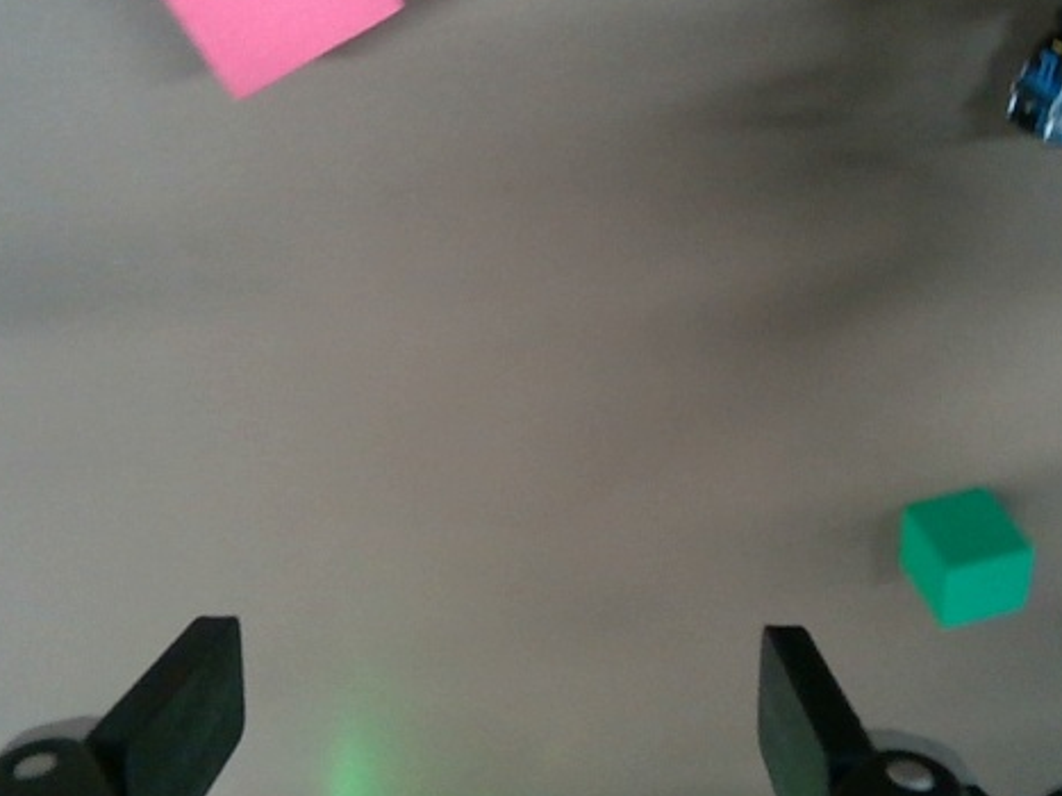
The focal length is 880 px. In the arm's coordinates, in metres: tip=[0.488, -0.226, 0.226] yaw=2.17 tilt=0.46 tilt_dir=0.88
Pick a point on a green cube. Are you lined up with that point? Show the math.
Green cube: pixel (967, 558)
Going straight down, the gripper lands at: (449, 210)
Gap right in the image ≈ 0.255 m
Gap up in the image ≈ -0.205 m
Image right, in the arm's axes = (cos(yaw), sin(yaw)) = (cos(2.17), sin(2.17)) = (-0.564, 0.826)
Image up, in the arm's axes = (-sin(yaw), cos(yaw)) = (-0.826, -0.564)
Move = gap right × image right + gap up × image up = 0.255 × (-0.564, 0.826) + (-0.205) × (-0.826, -0.564) = (0.026, 0.326) m
Target = tip + move = (0.488, -0.226) + (0.026, 0.326) = (0.514, 0.100) m
Length of the move = √(0.026² + 0.326²) = 0.327 m
Lined up (within 0.02 m)? 0.327 ≥ 0.02, so no
